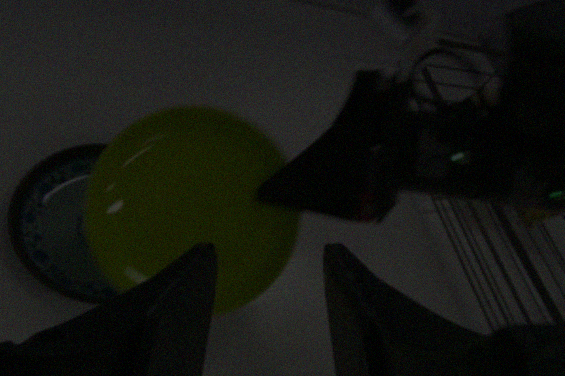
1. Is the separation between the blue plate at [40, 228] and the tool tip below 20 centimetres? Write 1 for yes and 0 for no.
0
